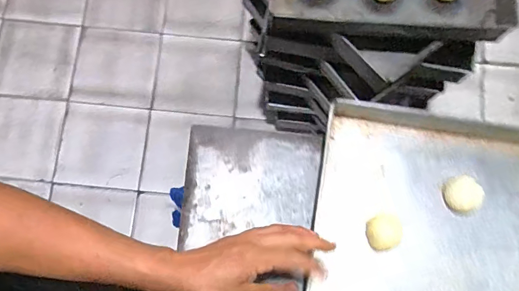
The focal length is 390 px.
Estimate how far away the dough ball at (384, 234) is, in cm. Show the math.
Opposite edges: (382, 212), (382, 252)
True size ~ 6.0 cm
Size in the image = 252 - 212 = 40 px
Distance = focal length * true size / size in the image = 390 * 6.0 / 40 = 58.5 cm
